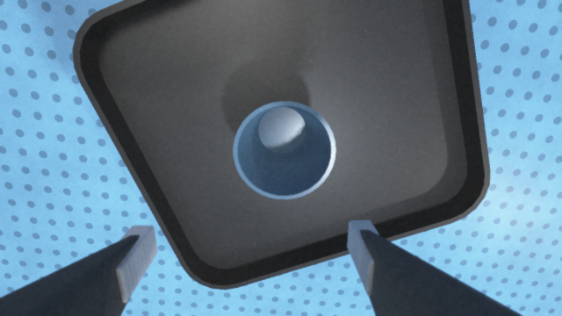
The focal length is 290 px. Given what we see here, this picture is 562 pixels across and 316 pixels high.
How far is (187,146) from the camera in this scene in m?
0.28

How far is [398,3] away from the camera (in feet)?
0.79

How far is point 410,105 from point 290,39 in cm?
12.7

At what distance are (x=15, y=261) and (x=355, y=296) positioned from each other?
1.272 feet

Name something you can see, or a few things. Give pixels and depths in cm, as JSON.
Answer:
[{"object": "cup", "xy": [284, 150], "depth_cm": 27.6}, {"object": "tray", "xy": [313, 57], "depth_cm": 25.4}]

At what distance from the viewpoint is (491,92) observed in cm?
26.9

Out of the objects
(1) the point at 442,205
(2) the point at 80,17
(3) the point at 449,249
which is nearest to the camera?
(2) the point at 80,17

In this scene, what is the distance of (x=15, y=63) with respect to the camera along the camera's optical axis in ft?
0.83

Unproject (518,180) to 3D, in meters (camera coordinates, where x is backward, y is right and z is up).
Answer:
(-0.298, 0.248, -0.023)

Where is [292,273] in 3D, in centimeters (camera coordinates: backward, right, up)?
(-32.9, 1.4, -13.3)

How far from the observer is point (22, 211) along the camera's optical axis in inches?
11.75

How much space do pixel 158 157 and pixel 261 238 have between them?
13.5 cm

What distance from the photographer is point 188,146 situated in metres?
0.28

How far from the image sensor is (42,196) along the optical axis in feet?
0.96

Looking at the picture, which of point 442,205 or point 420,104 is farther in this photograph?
point 442,205

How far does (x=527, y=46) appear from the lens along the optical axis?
0.26 meters

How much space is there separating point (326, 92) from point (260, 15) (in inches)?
3.44

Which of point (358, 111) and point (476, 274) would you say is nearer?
point (358, 111)
